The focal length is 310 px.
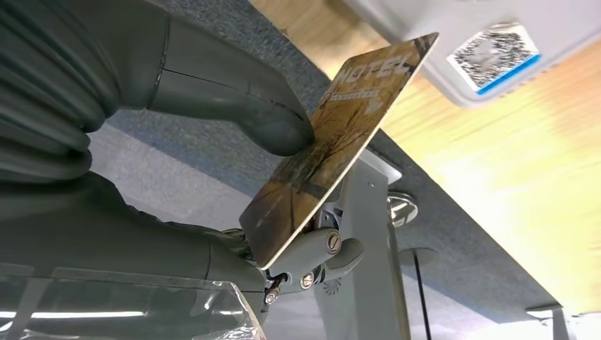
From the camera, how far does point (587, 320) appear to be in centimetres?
313.5

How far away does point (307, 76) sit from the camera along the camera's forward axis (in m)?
1.029
